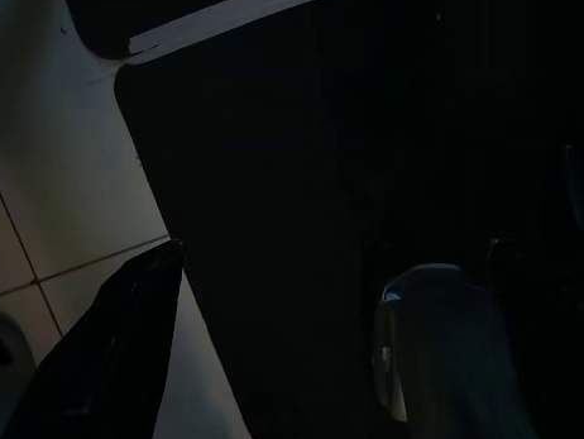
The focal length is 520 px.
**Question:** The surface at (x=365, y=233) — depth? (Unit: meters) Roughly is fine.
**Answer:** Around 0.62 m

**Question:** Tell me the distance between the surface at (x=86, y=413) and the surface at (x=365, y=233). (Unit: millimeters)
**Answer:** Around 565 mm

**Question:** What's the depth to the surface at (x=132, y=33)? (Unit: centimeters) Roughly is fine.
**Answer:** Around 56 cm

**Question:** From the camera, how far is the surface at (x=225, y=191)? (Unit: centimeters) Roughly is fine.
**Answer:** Around 60 cm

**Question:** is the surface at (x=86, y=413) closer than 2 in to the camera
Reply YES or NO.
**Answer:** NO

